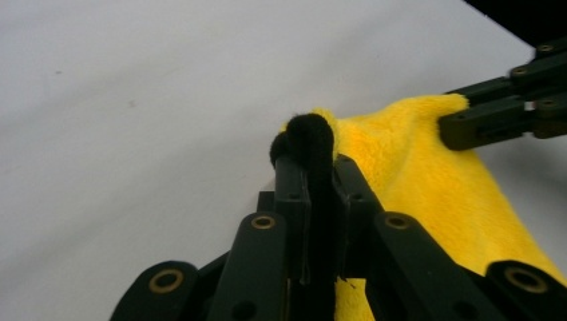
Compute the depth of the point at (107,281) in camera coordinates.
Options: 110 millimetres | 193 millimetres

110 millimetres

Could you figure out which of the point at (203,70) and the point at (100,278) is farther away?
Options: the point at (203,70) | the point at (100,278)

the point at (203,70)

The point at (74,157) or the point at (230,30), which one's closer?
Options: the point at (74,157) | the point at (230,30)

the point at (74,157)

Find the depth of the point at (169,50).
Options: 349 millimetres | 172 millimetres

172 millimetres

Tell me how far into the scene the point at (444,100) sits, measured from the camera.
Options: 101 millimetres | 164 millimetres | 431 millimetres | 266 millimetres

164 millimetres

